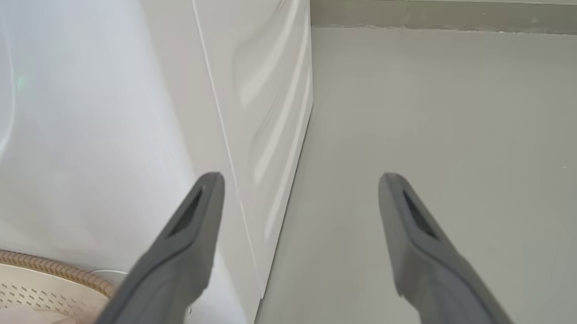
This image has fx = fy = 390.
From the viewpoint of this photo, pixel (467, 21) is 934mm away.
Relative to the camera, pixel (385, 56) sits at a depth of 890mm.
Between pixel (177, 159) and pixel (14, 265), the nearer to the camera turns out to be pixel (177, 159).
The depth of pixel (41, 155) is 262mm.
The 3D distance between pixel (385, 56) and pixel (41, 155) comes to 775mm.
By my estimate, pixel (489, 212) is 562mm from the camera.
